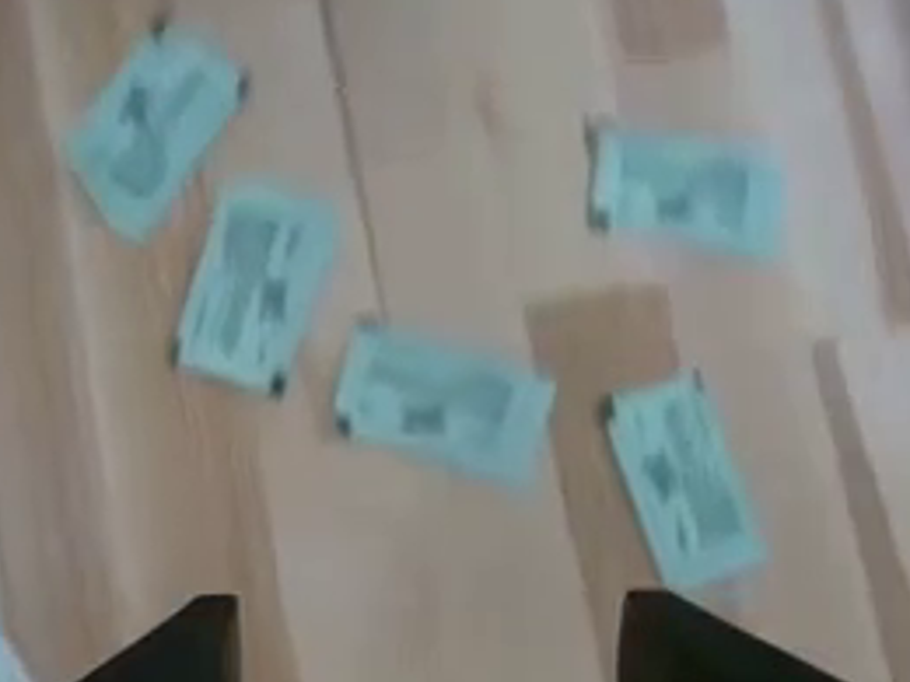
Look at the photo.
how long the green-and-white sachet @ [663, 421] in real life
6.2cm.
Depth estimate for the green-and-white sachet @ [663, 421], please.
34.8cm.
